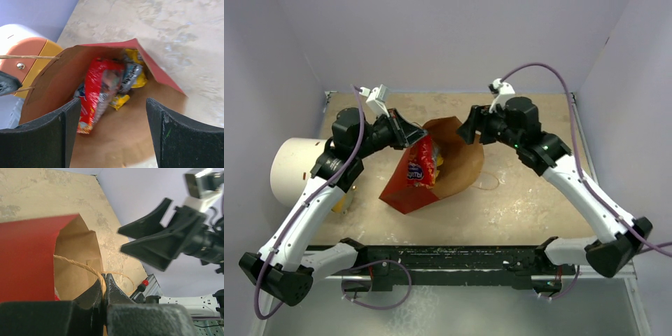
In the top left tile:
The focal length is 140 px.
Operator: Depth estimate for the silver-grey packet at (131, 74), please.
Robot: 398 mm
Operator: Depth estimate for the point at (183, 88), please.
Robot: 407 mm
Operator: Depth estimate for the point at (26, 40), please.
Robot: 408 mm
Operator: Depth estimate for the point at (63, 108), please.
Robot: 111 mm
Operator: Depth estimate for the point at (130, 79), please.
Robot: 397 mm
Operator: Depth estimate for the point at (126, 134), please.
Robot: 330 mm
